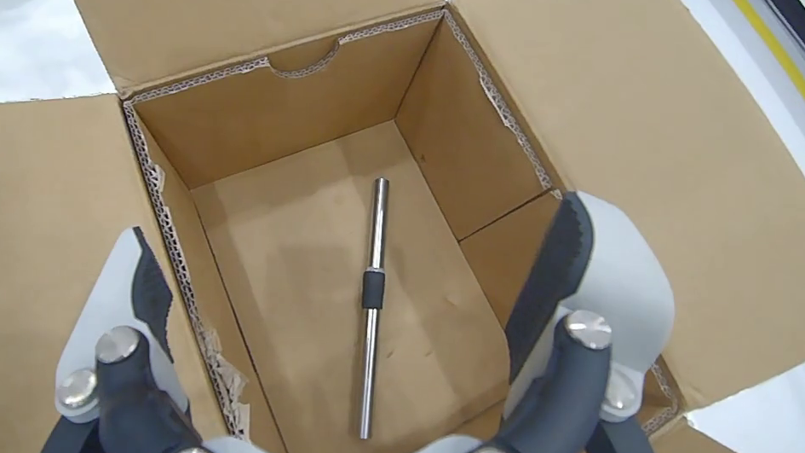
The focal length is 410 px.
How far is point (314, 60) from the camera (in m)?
0.283
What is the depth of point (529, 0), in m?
0.272
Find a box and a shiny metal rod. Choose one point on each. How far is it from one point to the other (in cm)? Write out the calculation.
Box: pixel (281, 44), depth: about 25.9 cm
Shiny metal rod: pixel (376, 275), depth: about 35.5 cm
Gap in the image plane: about 17.9 cm
Depth gap = 35.5 - 25.9 = 9.6 cm
Total distance = sqrt(gap in the image plane^2 + depth gap^2) = sqrt(17.9^2 + 9.6^2) = 20.3 cm
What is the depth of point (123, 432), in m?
0.067
